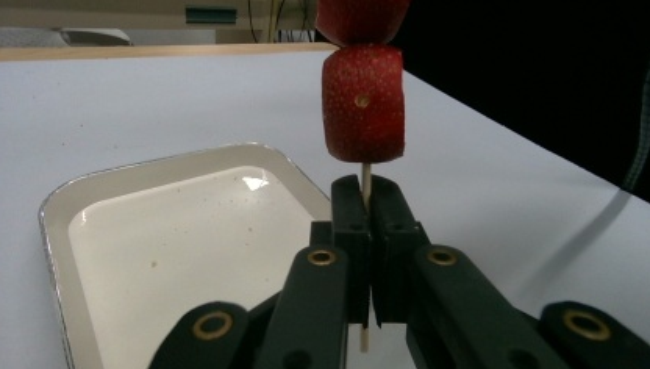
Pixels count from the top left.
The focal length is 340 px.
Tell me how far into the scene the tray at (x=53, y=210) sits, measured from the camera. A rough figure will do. 19 centimeters or so.
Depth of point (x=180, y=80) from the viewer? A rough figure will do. Close to 37 centimeters.
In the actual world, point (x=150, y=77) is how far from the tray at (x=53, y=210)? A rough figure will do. Straight line: 22 centimeters.
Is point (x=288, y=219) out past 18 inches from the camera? No.
